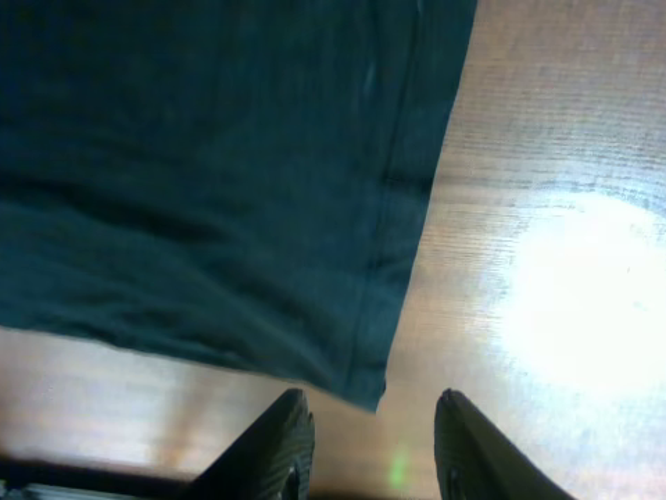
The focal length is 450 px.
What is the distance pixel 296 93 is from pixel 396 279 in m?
0.11

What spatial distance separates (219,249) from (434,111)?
0.474ft

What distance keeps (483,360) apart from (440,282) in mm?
68

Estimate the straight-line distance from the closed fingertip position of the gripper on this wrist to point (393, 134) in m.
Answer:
0.15

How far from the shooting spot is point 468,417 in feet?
0.25

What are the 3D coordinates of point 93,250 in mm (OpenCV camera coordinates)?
(-146, 0, 288)

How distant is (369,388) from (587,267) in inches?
6.47

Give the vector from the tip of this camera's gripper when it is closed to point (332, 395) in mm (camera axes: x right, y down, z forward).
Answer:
(-8, 70, 232)

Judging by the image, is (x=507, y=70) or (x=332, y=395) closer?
(x=507, y=70)

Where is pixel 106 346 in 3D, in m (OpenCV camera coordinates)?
(-0.164, 0.070, 0.341)

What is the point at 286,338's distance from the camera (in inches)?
11.85

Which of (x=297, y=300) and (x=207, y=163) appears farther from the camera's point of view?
(x=297, y=300)

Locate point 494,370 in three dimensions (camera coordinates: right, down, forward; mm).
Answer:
(105, 78, 283)

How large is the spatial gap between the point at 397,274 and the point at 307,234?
5.6 cm

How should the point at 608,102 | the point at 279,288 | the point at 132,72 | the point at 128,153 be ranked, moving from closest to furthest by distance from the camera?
the point at 608,102
the point at 132,72
the point at 128,153
the point at 279,288

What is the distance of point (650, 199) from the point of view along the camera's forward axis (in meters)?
0.20

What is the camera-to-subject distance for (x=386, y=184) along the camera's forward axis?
0.739 ft

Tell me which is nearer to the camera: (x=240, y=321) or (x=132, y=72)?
(x=132, y=72)

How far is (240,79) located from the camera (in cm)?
21.0

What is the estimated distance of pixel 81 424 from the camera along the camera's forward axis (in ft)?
1.34

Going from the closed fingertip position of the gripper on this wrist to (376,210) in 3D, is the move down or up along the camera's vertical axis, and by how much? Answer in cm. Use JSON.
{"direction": "up", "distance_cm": 5.5}

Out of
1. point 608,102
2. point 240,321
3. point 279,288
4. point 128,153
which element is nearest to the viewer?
point 608,102

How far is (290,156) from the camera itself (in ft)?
0.74

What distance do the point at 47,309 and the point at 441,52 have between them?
307 mm

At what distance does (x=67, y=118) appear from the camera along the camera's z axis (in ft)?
0.79

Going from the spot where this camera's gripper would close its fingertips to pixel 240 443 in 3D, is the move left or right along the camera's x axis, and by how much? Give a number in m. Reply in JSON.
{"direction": "left", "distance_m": 0.022}

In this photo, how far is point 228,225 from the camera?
0.846 feet
